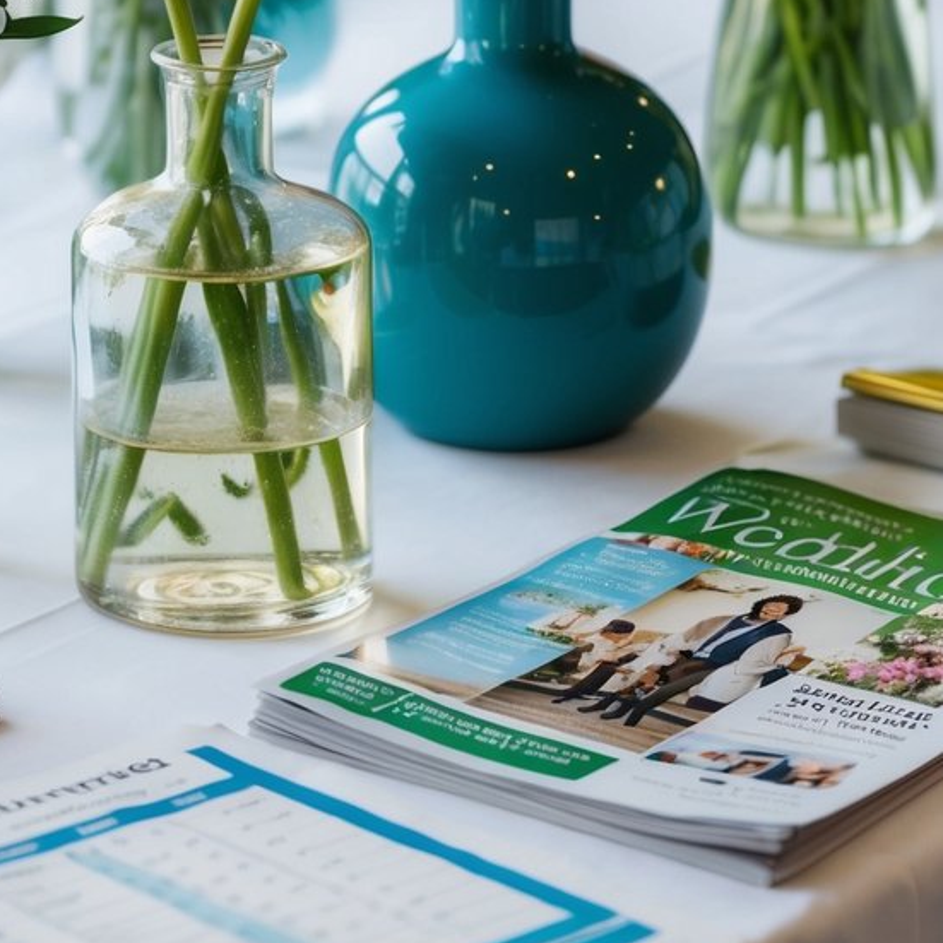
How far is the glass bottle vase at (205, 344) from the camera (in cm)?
129.8
